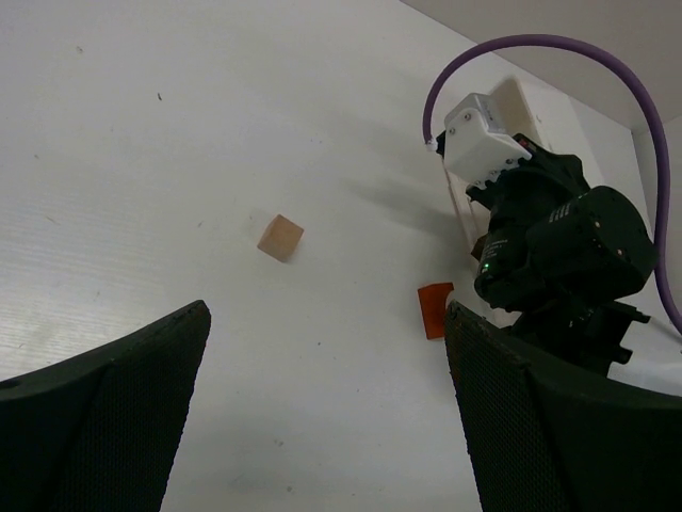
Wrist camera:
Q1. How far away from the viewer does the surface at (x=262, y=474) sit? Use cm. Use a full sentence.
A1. The distance from the camera to the surface at (x=262, y=474) is 36.0 cm.

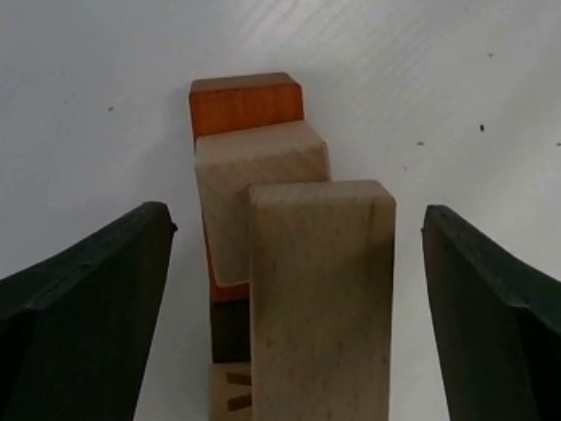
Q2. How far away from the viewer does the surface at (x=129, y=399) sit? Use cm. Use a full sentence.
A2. The distance from the camera to the surface at (x=129, y=399) is 12.7 cm.

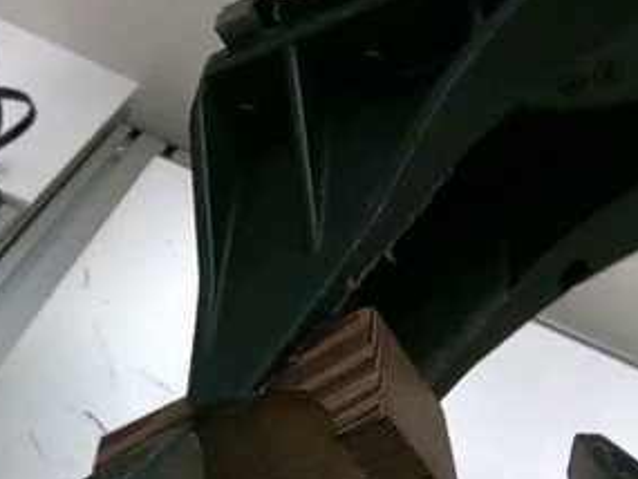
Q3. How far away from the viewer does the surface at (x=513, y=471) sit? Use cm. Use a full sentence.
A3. The distance from the camera to the surface at (x=513, y=471) is 55.5 cm.

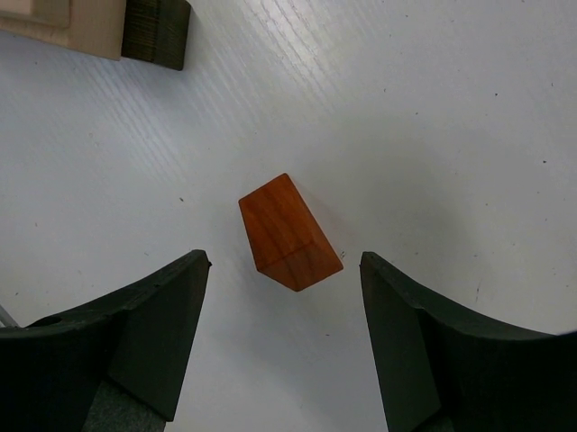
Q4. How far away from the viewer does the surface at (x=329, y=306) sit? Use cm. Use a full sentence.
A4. The distance from the camera to the surface at (x=329, y=306) is 19.1 cm.

